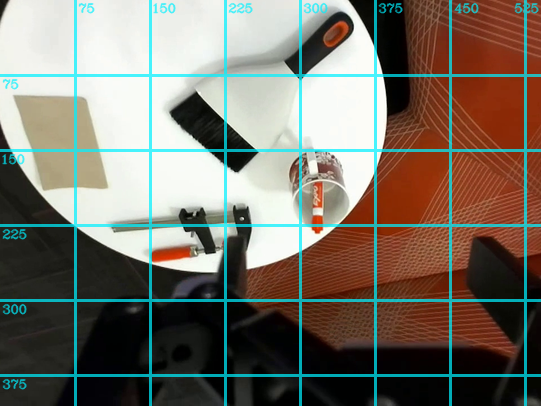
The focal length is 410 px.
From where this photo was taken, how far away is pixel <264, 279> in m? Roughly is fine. approx. 1.27 m
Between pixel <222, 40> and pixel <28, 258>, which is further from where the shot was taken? pixel <28, 258>
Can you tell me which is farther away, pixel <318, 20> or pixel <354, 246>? pixel <354, 246>
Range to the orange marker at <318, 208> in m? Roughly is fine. approx. 0.59 m
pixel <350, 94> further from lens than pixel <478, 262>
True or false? true
